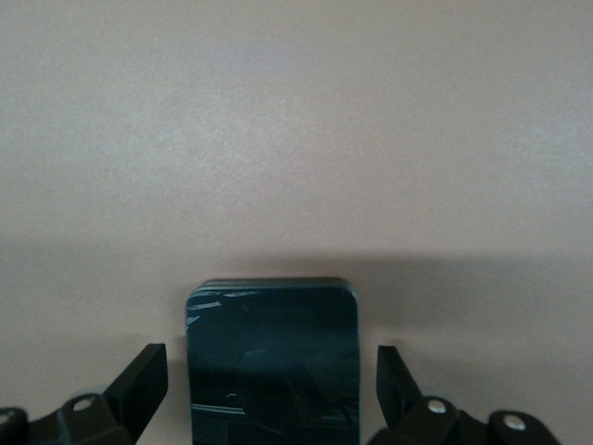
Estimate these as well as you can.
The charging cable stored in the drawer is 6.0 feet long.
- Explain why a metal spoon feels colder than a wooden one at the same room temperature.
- Metal conducts heat away from your hand faster than wood does.
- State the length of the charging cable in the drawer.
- 6.0 feet
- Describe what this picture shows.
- A dark, glossy, round-cornered object that looks like a phone sits on a plain beige surface between two black gripper fingers.
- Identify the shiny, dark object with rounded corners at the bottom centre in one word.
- Phone
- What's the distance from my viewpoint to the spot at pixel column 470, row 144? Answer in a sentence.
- The spot at pixel column 470, row 144 is at a depth of 16.0 cm.
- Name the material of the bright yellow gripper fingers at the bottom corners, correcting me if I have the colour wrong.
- The fingers are black, not yellow.
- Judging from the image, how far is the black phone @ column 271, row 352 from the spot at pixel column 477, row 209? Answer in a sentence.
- Measured point to point, the black phone @ column 271, row 352 and the spot at pixel column 477, row 209 are 11.1 cm apart.
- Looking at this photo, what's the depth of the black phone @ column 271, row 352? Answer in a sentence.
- The z-distance from the camera to the black phone @ column 271, row 352 is 15.1 cm.
